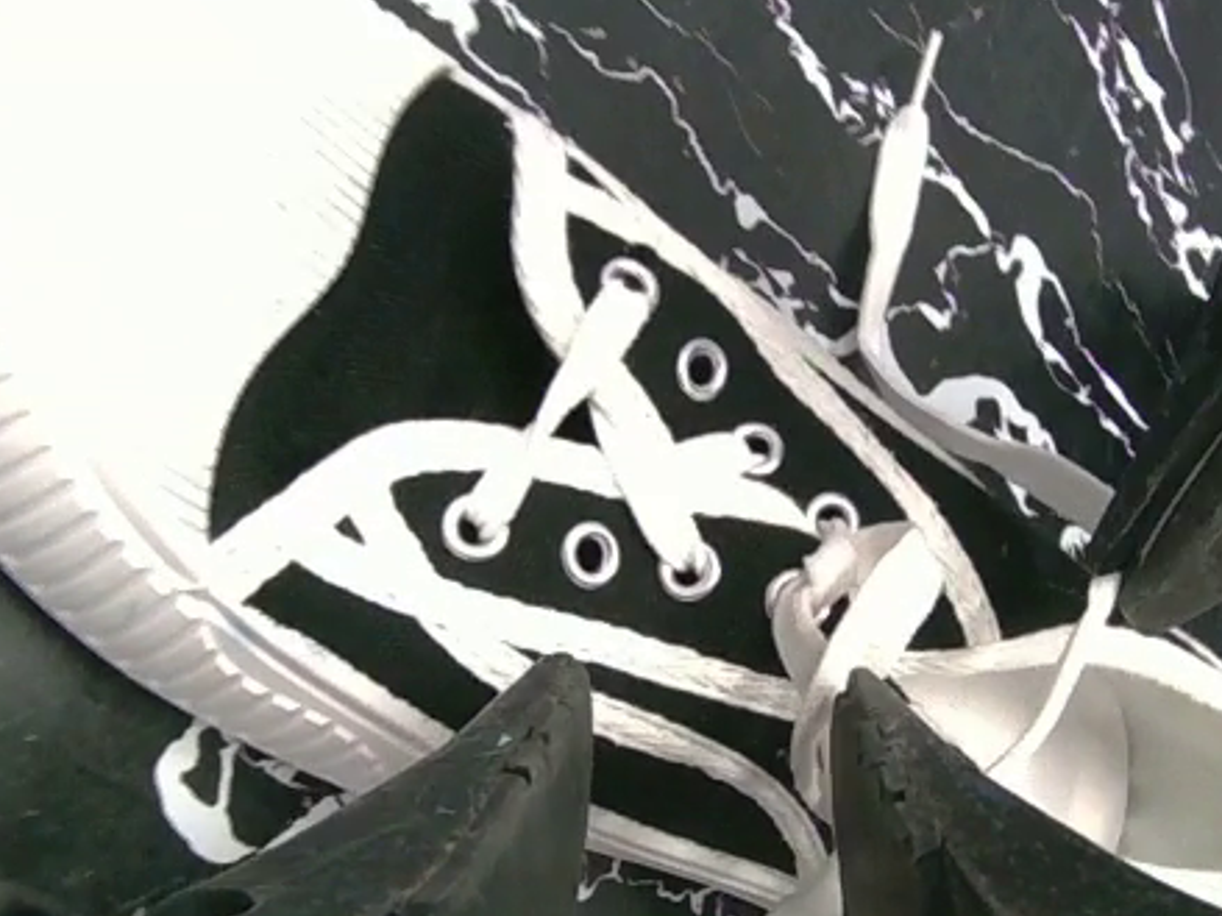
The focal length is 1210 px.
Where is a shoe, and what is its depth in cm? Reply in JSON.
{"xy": [374, 430], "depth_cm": 15.0}
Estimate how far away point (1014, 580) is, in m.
0.19
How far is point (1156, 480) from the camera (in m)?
0.16
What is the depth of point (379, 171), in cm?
15.2
